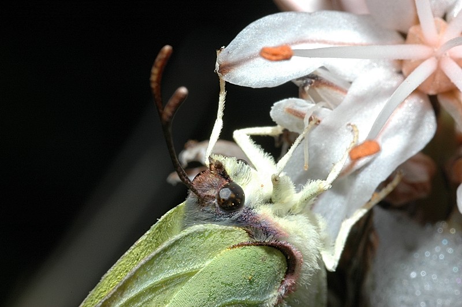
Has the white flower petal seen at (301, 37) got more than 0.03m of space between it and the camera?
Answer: Yes.
